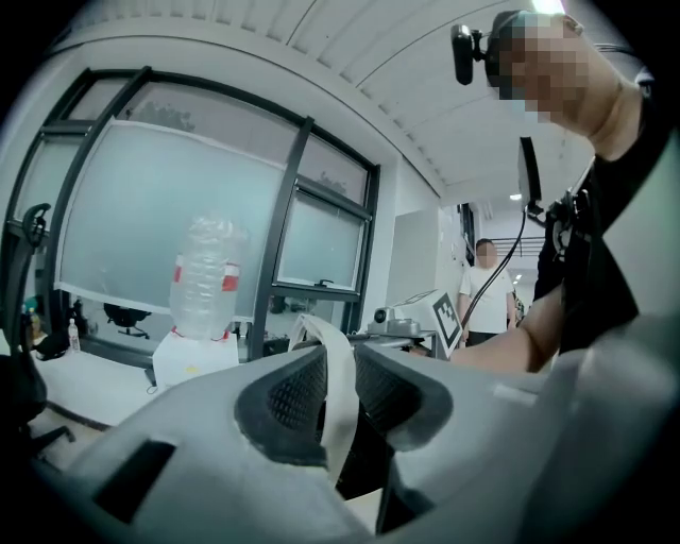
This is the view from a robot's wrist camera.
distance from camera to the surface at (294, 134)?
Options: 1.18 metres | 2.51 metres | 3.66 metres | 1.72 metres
1.18 metres
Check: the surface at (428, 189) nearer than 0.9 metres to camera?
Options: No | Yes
No
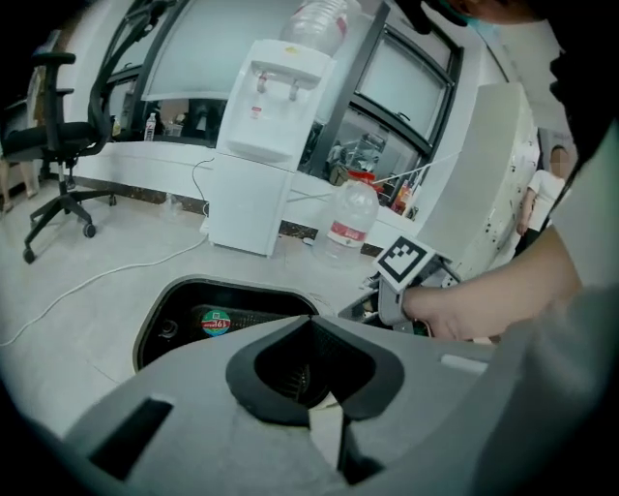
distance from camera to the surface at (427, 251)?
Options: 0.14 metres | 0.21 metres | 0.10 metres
0.14 metres
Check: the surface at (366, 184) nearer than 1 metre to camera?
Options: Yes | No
Yes
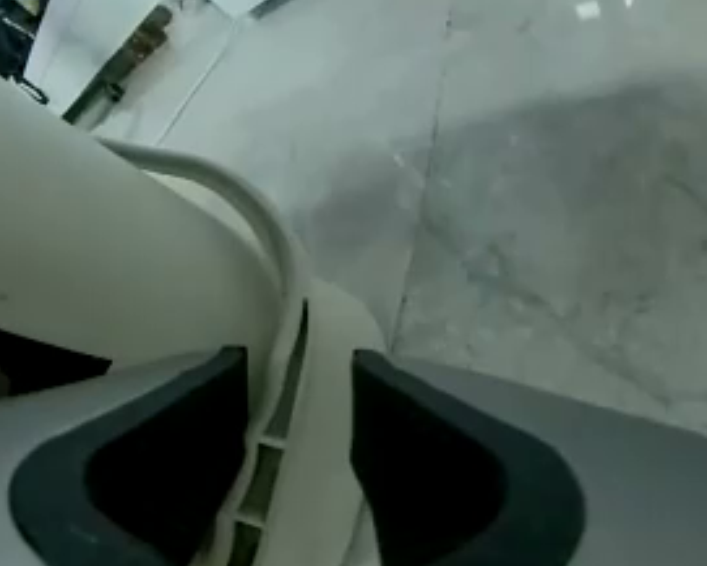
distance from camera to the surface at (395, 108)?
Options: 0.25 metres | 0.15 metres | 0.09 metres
0.25 metres
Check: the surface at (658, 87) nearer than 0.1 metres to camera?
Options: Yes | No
No
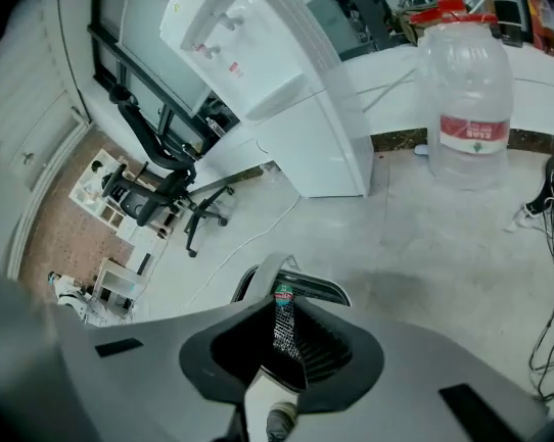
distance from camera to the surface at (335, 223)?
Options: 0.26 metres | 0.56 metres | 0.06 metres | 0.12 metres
0.56 metres
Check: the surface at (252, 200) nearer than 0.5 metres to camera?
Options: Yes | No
No
